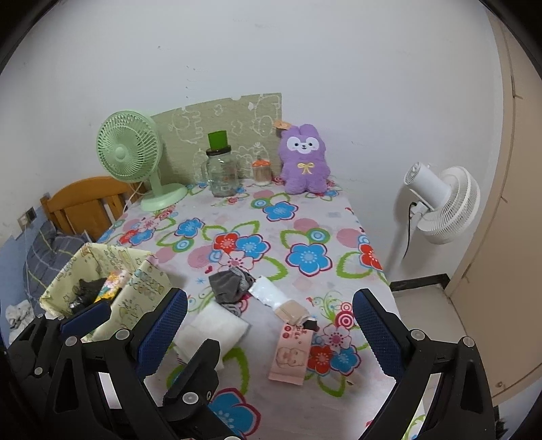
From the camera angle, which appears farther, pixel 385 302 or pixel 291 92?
pixel 291 92

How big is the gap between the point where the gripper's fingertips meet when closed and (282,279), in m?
0.20

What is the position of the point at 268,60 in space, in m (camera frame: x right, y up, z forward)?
(-0.002, 0.514, 0.469)

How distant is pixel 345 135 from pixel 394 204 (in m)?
0.35

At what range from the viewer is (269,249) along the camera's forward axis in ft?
1.26

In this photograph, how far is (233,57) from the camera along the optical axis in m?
0.46

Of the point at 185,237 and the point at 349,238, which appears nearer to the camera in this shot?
the point at 349,238

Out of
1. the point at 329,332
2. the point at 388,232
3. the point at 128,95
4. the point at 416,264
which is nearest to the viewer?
the point at 329,332

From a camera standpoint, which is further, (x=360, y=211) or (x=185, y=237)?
(x=360, y=211)

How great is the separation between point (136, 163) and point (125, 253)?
0.32 m

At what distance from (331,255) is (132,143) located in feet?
1.75

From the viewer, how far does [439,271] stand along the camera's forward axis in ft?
3.14

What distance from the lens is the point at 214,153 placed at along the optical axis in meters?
0.51

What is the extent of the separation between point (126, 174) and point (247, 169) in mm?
393

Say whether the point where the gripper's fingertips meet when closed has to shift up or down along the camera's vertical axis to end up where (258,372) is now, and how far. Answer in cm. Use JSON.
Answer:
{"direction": "down", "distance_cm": 12.8}

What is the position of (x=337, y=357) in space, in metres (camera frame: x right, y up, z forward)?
(0.082, -0.152, 0.209)

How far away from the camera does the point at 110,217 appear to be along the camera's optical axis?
80.8 centimetres

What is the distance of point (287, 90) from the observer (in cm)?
52.8

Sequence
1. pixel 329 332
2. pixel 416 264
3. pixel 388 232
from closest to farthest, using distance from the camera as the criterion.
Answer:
pixel 329 332 < pixel 388 232 < pixel 416 264

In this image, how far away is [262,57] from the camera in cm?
46.4

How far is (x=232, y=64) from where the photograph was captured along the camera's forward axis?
0.48 m

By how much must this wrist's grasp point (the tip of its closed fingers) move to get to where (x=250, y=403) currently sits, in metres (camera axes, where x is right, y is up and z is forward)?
(-0.021, -0.152, 0.042)

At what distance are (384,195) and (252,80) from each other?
0.62 metres

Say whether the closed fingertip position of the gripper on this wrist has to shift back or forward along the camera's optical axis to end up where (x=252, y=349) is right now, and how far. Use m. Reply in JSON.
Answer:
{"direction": "forward", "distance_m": 0.102}

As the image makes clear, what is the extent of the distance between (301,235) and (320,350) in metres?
0.24

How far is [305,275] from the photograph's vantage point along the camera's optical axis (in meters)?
0.33

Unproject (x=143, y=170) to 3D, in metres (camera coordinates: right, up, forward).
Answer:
(-0.343, 0.169, 0.480)
